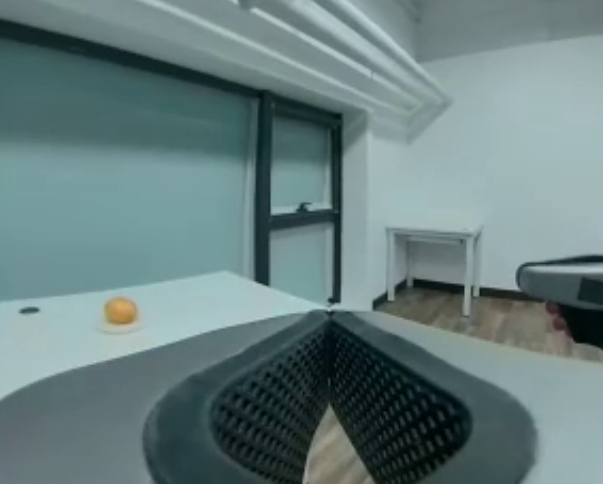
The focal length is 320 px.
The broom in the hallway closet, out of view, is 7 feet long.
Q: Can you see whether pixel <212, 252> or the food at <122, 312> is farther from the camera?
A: pixel <212, 252>
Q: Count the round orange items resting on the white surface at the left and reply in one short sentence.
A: There is one round orange item.
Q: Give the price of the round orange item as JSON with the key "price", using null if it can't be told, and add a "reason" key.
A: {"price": null, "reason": "The photo doesn't show what it cost."}
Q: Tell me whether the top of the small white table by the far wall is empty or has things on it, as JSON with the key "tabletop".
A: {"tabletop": "empty"}
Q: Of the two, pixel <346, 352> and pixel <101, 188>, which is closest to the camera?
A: pixel <346, 352>
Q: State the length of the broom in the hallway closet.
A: 7 feet
